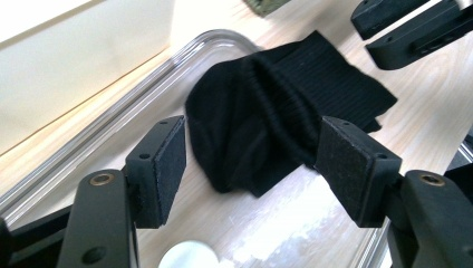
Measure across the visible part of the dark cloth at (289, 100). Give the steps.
Actual size ≈ 13.5 cm
Edges: (195, 154), (352, 65)
Size in the image = sqrt((352 - 195)^2 + (154 - 65)^2) = 180 px
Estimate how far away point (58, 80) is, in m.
0.117
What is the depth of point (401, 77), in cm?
23.0
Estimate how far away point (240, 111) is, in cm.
16.5
